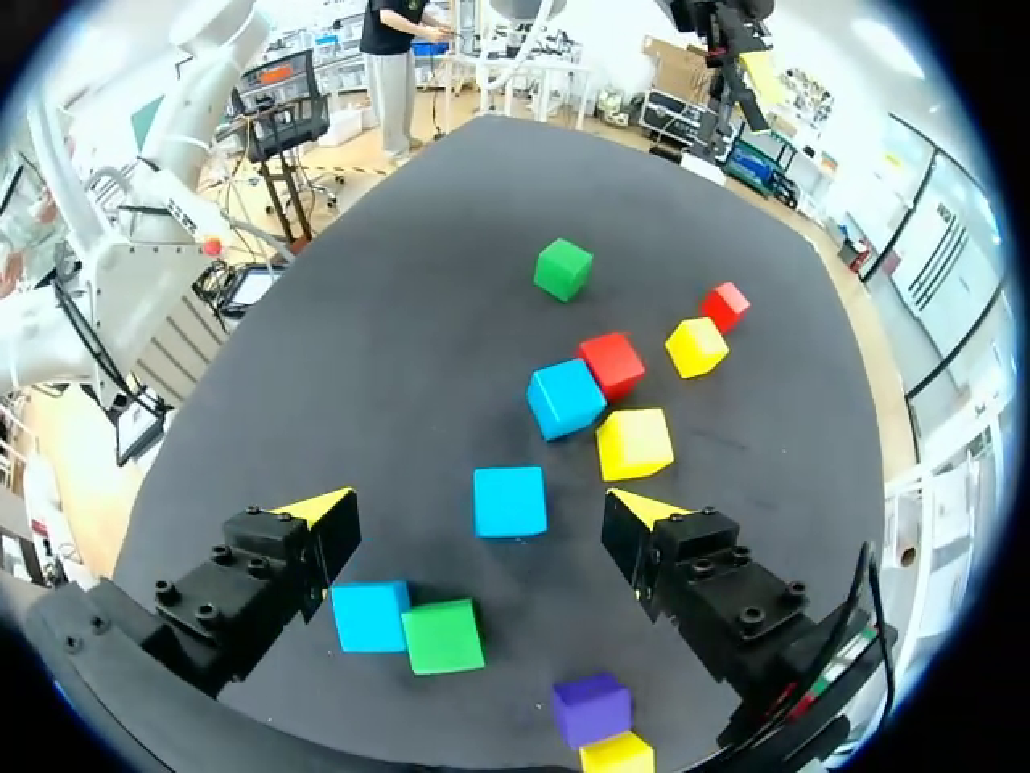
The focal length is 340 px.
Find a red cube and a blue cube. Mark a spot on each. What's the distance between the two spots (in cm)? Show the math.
Red cube: pixel (609, 355), depth ≈ 18.4 cm
Blue cube: pixel (509, 506), depth ≈ 13.8 cm
Difference in the image plane ≈ 8.9 cm
Depth difference = 18.4 - 13.8 = 4.6 cm
Straight-line distance = sqrt(difference in the image plane^2 + depth difference^2) = sqrt(8.9^2 + 4.6^2) = 10.0 cm
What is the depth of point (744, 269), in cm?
29.6
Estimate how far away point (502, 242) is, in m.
0.273
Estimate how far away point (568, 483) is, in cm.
17.4
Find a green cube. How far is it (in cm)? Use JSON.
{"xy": [441, 632], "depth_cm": 10.8}
